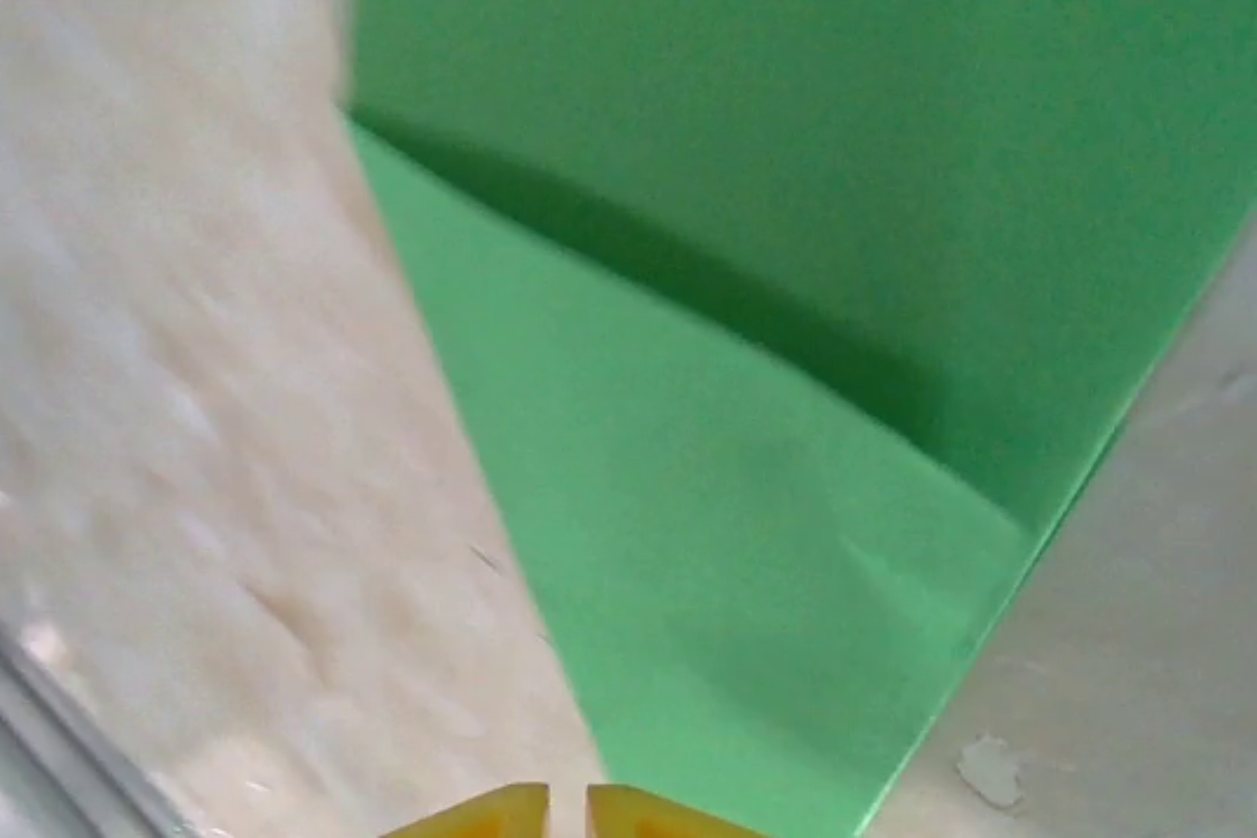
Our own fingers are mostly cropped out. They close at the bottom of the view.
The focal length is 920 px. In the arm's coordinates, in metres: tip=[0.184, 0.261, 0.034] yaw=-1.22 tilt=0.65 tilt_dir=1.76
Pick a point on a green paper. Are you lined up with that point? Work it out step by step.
Green paper: pixel (909, 179)
Going straight down, the gripper lands at: (695, 712)
Offset right in the picture ≈ 0.016 m
Offset up in the picture ≈ 0.062 m
Picture right, in the arm's axes = (cos(yaw), sin(yaw)) = (cos(-1.22), sin(-1.22)) = (0.344, -0.939)
Picture up, in the arm's axes = (-sin(yaw), cos(yaw)) = (0.939, 0.344)
Move = offset right · picture right + offset up · picture up = 0.016 · (0.344, -0.939) + 0.062 · (0.939, 0.344) = (0.064, 0.006) m
New position = tip + move = (0.184, 0.261) + (0.064, 0.006) = (0.248, 0.267) m
Length of the move = √(0.064² + 0.006²) = 0.064 m
Lined up (within 0.02 m)? 0.064 ≥ 0.02, so no
